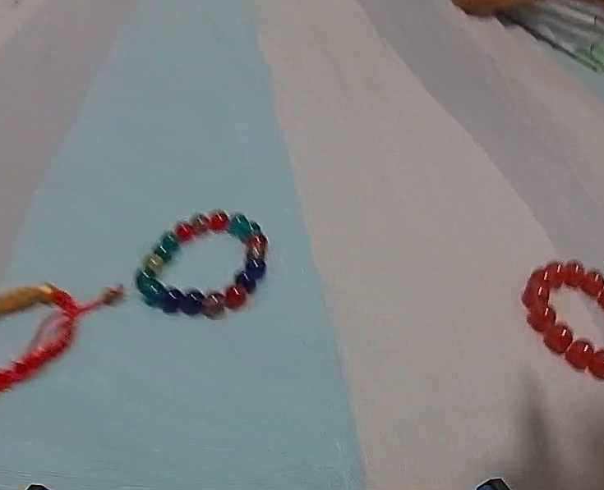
Query: How far off is the surface at (474, 11) from whoever took this picture in millimetres?
Result: about 737 millimetres
Query: Is the surface at (429, 350) at less than 120 millimetres from the camera?
Result: nope
Query: does the surface at (410, 168) exceed 680 millimetres in distance from the camera
Result: nope
Query: The surface at (474, 11) is how far from the surface at (410, 168) in millimetres?
Result: about 577 millimetres
Query: Depth of the surface at (551, 452) from the viewer in millimetres?
Result: about 180 millimetres
Query: how far apart the surface at (65, 252) and the surface at (551, 452)
Answer in millimetres.
Result: about 241 millimetres
